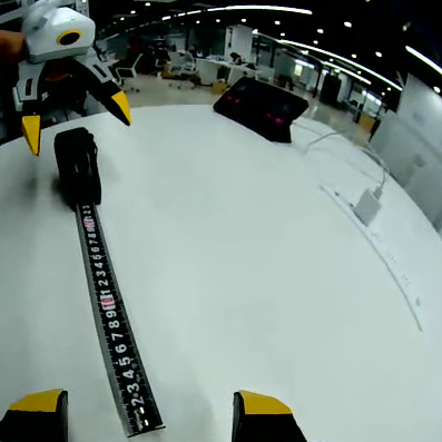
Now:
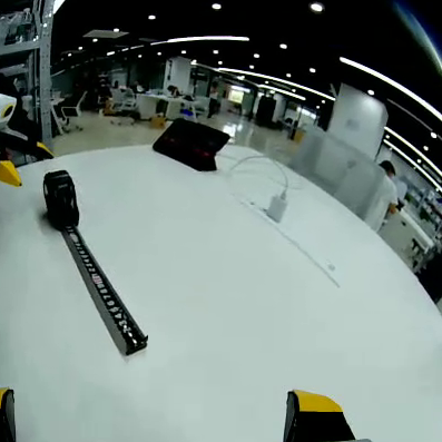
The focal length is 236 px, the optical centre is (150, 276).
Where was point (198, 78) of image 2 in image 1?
[261, 48]
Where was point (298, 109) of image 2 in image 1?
[364, 93]
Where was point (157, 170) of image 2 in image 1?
[220, 135]
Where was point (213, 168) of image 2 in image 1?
[287, 140]
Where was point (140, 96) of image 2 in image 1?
[200, 61]
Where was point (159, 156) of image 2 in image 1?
[222, 118]
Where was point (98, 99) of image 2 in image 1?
[156, 62]
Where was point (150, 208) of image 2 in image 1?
[205, 185]
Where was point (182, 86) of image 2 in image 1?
[244, 54]
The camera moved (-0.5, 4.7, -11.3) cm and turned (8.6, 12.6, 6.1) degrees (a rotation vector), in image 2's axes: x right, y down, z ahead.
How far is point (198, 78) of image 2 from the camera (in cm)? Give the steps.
In image 1: (261, 48)
Lens distortion: too large to triangulate
Depth ≈ 396.6 cm
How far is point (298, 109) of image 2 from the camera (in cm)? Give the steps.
In image 1: (364, 93)
Lens distortion: too large to triangulate
Depth ≈ 353.9 cm
